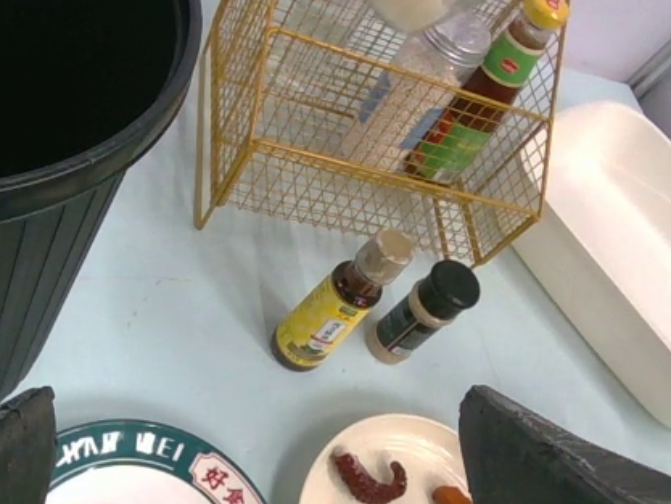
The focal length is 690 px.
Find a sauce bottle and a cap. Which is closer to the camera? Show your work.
Sauce bottle: at (327, 314), depth ~ 47.6 cm
Cap: at (385, 256), depth ~ 42.7 cm
Compare the depths: 42.7 < 47.6
Answer: cap
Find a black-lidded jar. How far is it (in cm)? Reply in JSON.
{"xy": [446, 293], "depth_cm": 50.1}
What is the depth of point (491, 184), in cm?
63.2
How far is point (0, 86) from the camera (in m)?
0.385
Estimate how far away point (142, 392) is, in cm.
48.1
